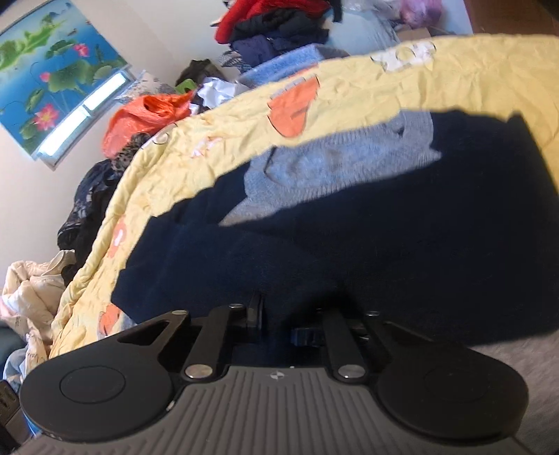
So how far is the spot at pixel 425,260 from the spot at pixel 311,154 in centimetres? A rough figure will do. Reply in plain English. The vector from the spot at pixel 425,260 to the spot at pixel 311,154 has a length of 17 cm.
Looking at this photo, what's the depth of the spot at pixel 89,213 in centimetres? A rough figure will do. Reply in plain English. The spot at pixel 89,213 sits 55 cm from the camera.
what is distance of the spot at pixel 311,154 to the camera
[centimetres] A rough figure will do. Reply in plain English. From the viewpoint of this photo, the spot at pixel 311,154 is 26 cm away.
